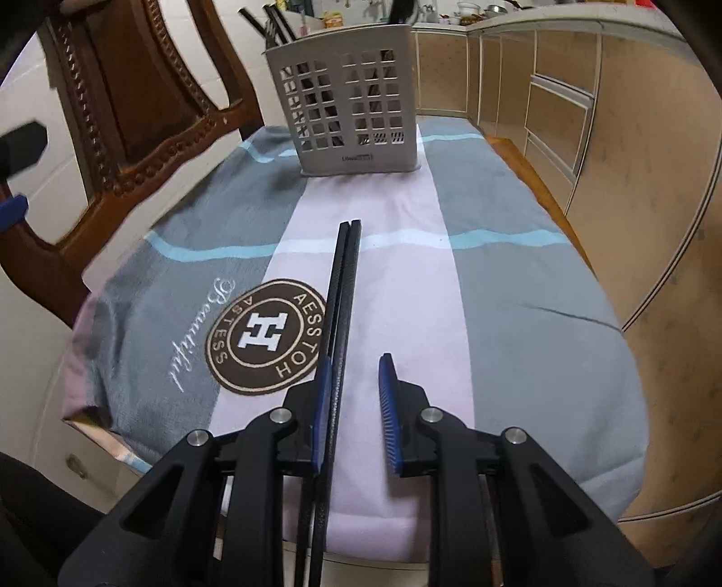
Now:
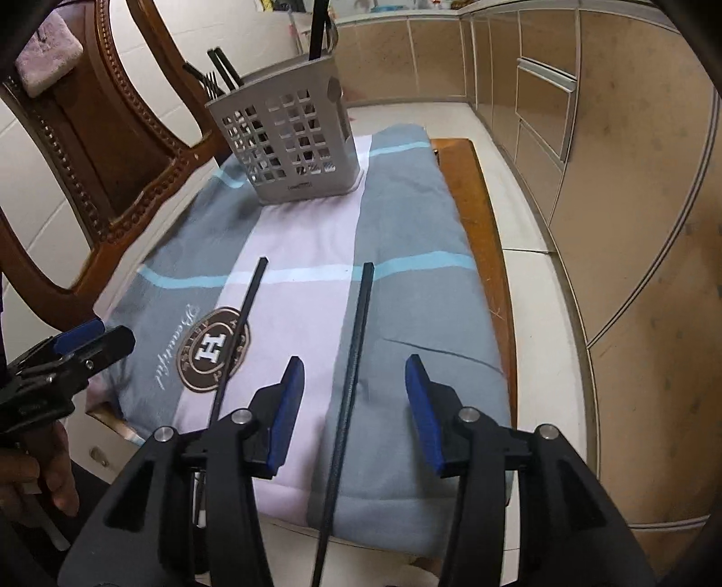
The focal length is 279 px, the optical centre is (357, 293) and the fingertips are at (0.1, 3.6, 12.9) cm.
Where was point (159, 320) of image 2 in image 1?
[172, 298]
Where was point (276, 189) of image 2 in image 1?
[326, 160]
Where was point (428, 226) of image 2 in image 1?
[514, 205]
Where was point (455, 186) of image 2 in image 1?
[519, 176]
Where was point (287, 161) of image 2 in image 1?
[350, 127]
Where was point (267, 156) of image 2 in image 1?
[327, 118]
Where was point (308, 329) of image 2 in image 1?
[412, 296]
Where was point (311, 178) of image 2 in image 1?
[373, 149]
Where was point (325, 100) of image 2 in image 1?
[409, 66]
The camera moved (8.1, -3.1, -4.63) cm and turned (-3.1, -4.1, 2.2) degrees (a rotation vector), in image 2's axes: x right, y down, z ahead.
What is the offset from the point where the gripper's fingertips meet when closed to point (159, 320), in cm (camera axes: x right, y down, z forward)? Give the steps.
In image 1: (172, 298)
Lens distortion: too large to triangulate
Depth ≈ 24.8 cm
Right of the camera ≈ -21.8 cm
Down from the camera ≈ 3.0 cm
From the fingertips = (right, down, depth) - fingertips = (-21.8, 3.0, 24.8) - (0.1, 3.6, 12.9) = (-21.9, -0.6, 11.9) cm
Between the fingers? no
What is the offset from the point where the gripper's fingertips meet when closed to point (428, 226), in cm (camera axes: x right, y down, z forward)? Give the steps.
In image 1: (514, 205)
Lens distortion: too large to triangulate
Depth ≈ 22.8 cm
Right of the camera ≈ 6.0 cm
Down from the camera ≈ -5.7 cm
From the fingertips = (right, down, depth) - fingertips = (6.0, -5.7, 22.8) - (0.1, 3.6, 12.9) = (5.9, -9.3, 9.9) cm
Between the fingers? no
